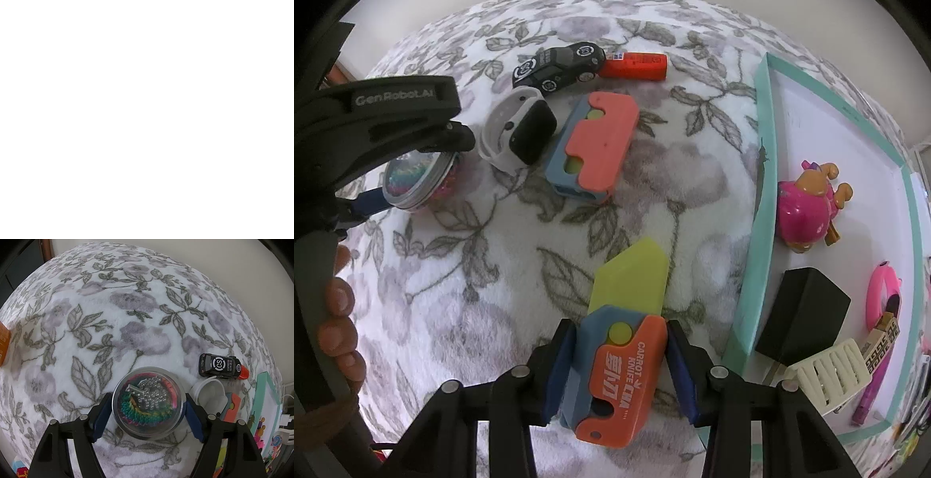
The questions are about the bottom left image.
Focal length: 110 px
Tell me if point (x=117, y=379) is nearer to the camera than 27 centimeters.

Yes

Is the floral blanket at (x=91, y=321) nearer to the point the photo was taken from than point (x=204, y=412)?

No

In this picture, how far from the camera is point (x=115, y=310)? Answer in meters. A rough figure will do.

About 0.15 meters

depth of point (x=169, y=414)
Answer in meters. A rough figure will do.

About 0.09 meters

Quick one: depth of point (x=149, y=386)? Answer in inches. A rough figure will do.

About 4 inches

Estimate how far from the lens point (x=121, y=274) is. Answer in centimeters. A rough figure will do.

About 17 centimeters

